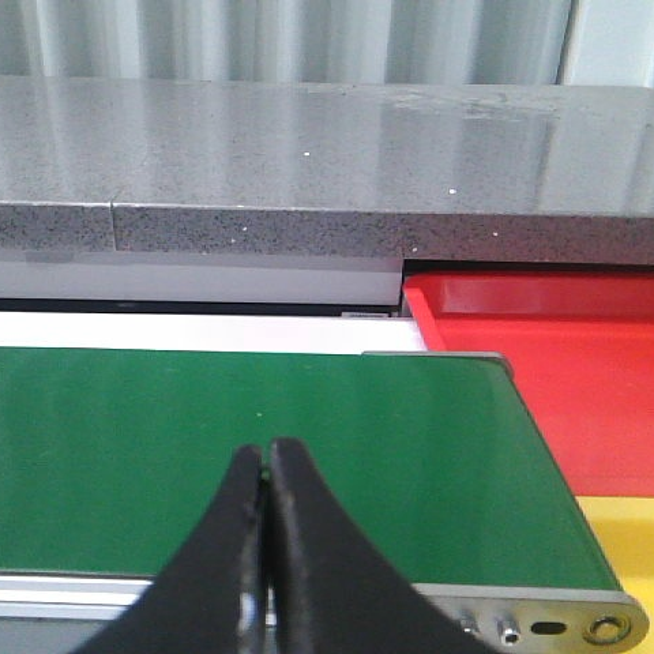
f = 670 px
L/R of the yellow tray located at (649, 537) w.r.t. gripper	right
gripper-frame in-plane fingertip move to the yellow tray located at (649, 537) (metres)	0.174 to the right / 0.136 down
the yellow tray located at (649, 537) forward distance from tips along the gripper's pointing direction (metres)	0.159
